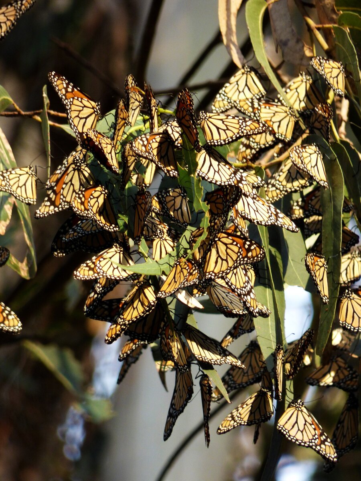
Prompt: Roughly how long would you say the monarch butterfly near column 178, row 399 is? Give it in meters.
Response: 0.047 metres.

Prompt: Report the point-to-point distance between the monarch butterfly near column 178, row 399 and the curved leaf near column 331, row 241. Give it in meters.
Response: 0.140 metres.

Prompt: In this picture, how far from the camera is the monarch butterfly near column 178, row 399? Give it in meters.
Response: 0.593 metres.

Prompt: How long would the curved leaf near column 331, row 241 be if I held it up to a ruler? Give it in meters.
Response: 0.134 metres.

